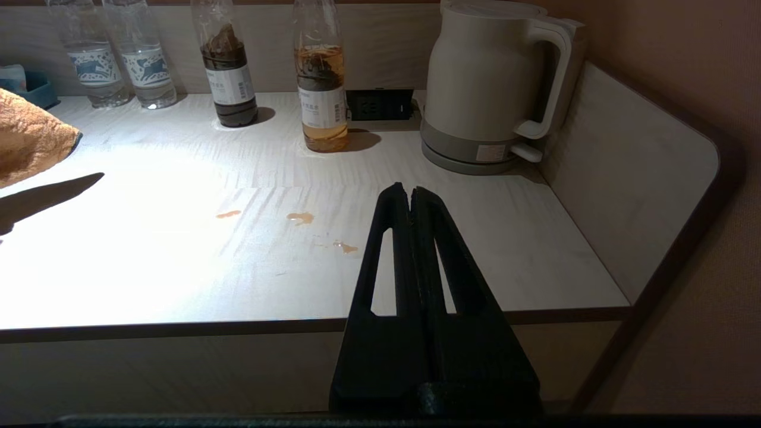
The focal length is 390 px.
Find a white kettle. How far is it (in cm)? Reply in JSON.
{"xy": [487, 55], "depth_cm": 41.0}
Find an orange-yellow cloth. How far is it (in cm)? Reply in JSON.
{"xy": [38, 138], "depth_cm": 41.9}
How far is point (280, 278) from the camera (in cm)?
35.6
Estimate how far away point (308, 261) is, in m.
0.37
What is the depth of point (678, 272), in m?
0.30
